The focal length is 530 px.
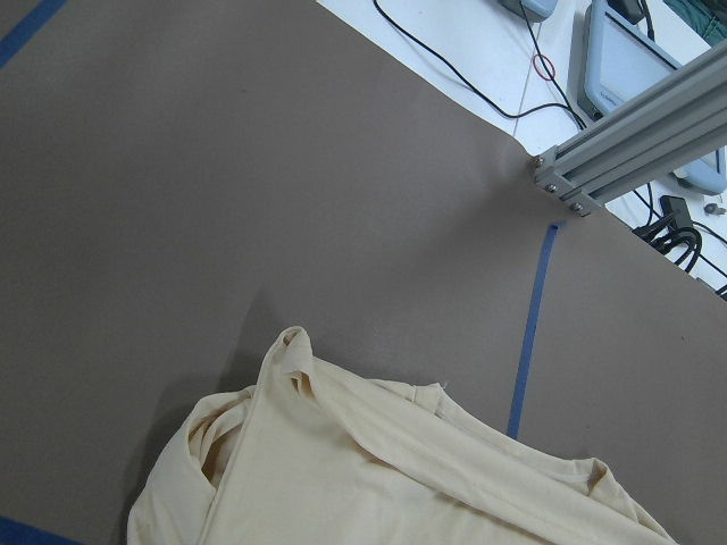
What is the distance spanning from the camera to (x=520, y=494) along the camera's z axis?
1.202ft

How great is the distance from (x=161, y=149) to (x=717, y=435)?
1.773ft

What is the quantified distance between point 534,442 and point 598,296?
15.8cm

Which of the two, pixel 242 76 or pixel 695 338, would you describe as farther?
pixel 695 338

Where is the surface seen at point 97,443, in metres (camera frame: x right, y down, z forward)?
(-0.132, 0.083, 0.261)

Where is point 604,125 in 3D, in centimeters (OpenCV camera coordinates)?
(19.1, -12.0, 42.0)

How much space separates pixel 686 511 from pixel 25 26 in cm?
60.2

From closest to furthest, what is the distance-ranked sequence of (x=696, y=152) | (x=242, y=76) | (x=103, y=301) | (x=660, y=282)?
(x=103, y=301) → (x=242, y=76) → (x=696, y=152) → (x=660, y=282)

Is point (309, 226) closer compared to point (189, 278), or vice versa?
point (189, 278)

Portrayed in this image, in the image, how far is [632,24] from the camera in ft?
2.701

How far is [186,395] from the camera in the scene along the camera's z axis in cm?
28.8

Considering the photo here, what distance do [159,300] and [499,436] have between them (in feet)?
0.809

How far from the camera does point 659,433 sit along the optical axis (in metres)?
0.460

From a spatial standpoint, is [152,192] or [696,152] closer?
[152,192]

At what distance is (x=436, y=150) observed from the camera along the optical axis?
43.4 cm

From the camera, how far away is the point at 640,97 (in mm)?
390

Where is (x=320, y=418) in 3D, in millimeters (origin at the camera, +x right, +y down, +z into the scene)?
(-26, 86, 317)

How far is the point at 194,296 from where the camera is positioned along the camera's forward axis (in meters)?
0.306

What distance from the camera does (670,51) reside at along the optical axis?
0.927 m

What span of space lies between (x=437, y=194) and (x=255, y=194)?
15.1 centimetres

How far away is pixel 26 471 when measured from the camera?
244mm

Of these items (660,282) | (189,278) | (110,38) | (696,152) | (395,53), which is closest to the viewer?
(189,278)
